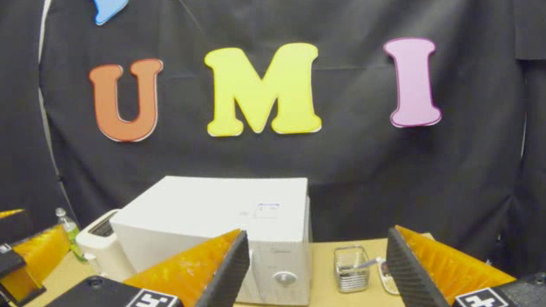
What's the depth of pixel (356, 208) in this frame? Report lengths in cm.
90.9 cm

How far into the scene is pixel (440, 216), counting from the camera? Report lengths in cm.
86.4 cm

Which one's nearer, pixel (167, 130) or pixel (302, 210)?
Pixel (302, 210)

Find the distance between pixel (488, 210) and pixel (143, 180). Report lengths in cm.
132.6 cm

Looking from the camera, how much further away is pixel (143, 180) than pixel (380, 148)? Report lengths in cm.
13.8 cm

i need the depth for pixel (488, 210)
Report lengths in cm.
81.8 cm

